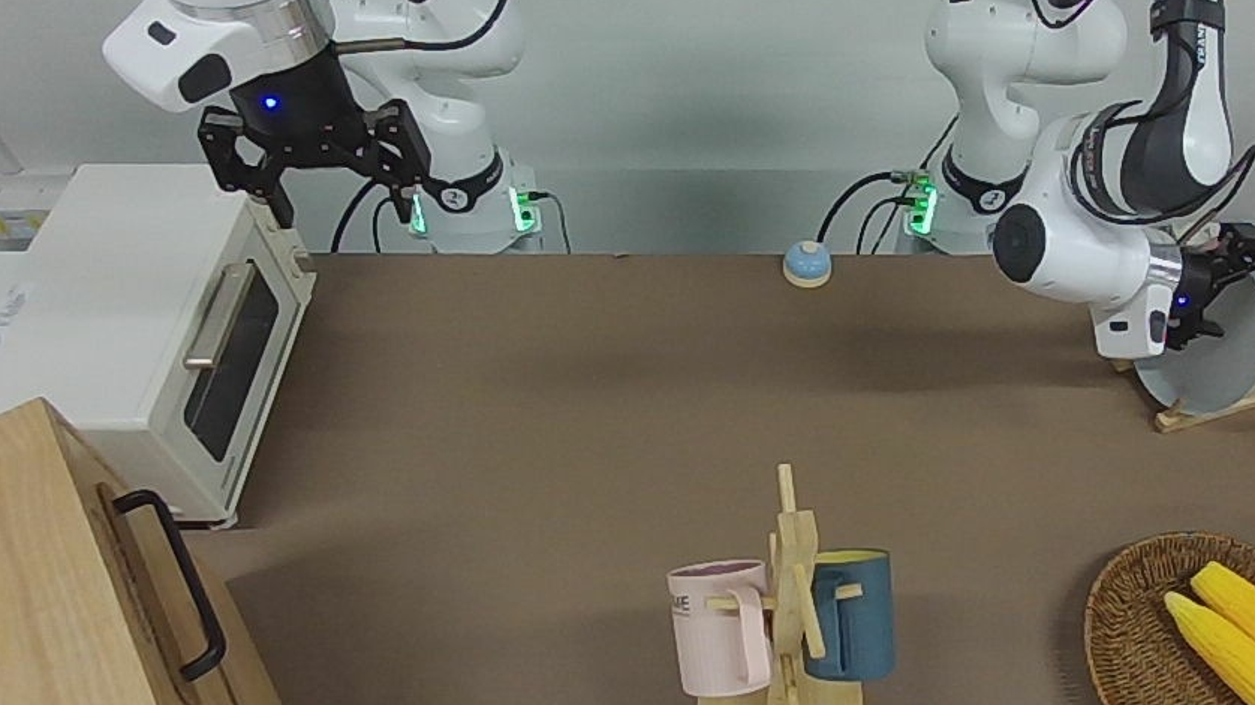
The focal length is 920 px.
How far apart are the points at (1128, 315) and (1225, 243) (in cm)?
13.8
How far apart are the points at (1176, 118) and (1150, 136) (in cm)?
2.3
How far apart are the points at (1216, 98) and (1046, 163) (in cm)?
14.6
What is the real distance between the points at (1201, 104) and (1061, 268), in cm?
17.0
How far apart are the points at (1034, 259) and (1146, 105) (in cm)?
15.5
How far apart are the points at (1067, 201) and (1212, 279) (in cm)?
23.2
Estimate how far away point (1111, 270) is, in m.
0.85
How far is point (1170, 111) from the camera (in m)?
0.76
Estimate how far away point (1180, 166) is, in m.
0.76
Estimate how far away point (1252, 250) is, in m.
0.94
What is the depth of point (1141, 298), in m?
0.89
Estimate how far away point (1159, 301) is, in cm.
89.3
